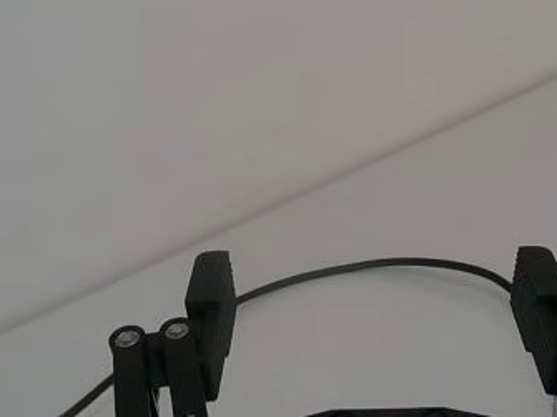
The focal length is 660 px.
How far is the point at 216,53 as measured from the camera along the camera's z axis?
388 mm

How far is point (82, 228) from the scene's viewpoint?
1.307 feet

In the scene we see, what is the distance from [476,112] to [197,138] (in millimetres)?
231

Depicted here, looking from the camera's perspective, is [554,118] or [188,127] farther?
[554,118]

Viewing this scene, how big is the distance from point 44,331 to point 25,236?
2.32 inches

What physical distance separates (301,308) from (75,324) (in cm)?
14.1

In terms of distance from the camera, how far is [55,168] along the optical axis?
0.374m

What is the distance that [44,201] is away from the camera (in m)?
0.380

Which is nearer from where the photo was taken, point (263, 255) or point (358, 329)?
point (358, 329)

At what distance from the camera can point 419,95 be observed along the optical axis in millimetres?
474

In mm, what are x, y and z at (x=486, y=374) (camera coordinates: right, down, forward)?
(94, 75, 286)

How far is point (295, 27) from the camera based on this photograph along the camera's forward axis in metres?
0.404

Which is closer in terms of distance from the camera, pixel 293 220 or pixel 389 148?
pixel 293 220

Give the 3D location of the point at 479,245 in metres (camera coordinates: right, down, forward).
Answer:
(0.114, 0.021, 0.362)

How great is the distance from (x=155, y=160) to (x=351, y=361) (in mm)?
173

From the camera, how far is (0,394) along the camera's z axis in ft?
1.194

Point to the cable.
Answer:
[386, 261]

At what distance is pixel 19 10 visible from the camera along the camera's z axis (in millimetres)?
329
